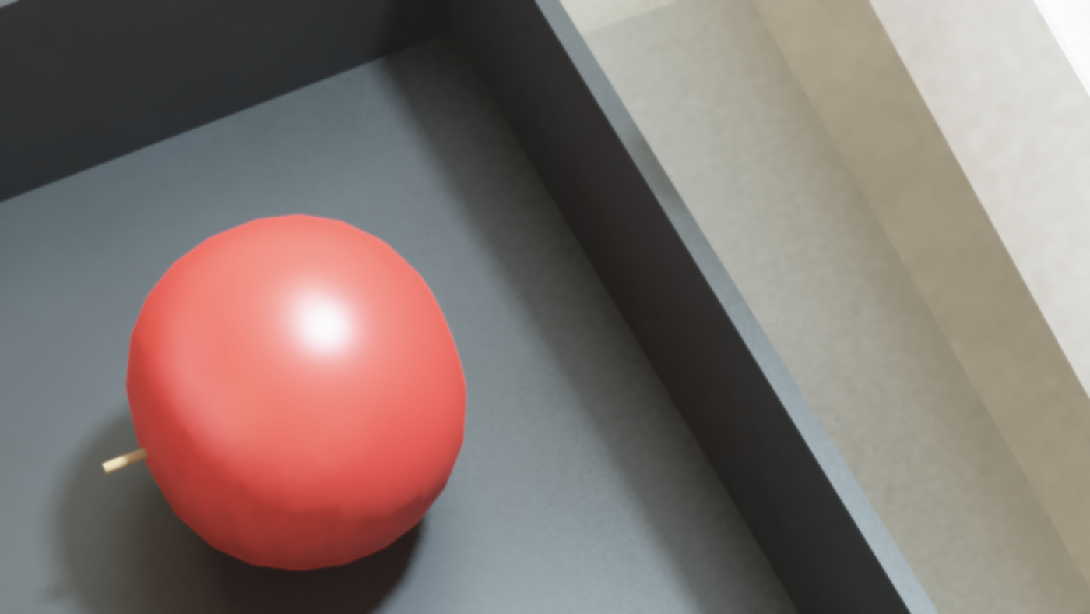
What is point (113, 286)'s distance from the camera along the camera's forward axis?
1096 mm

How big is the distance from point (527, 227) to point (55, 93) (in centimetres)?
12.2

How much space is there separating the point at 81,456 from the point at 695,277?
162 mm

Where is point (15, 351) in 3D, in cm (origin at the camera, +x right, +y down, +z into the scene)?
(-13.0, 1.1, 108.6)

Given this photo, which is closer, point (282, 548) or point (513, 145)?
point (282, 548)

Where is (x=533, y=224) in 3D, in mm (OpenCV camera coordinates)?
(-3, -21, 1104)

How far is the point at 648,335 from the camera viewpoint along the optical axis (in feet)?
3.513

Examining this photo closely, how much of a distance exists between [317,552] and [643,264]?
109 mm

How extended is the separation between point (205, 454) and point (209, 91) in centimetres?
15.1

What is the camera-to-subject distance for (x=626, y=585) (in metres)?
1.042

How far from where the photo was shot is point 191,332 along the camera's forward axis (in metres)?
0.995

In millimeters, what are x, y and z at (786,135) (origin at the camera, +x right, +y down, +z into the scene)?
(61, -44, 1121)

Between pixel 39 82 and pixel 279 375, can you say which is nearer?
pixel 279 375

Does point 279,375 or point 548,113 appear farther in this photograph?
point 548,113

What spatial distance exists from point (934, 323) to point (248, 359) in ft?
0.623

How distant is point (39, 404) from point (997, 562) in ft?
0.772

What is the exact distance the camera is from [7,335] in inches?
42.86

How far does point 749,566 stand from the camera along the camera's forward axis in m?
1.044

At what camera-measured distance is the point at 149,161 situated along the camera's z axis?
1119mm

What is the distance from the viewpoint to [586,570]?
104.5 centimetres

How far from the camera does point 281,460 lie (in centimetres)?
98.8
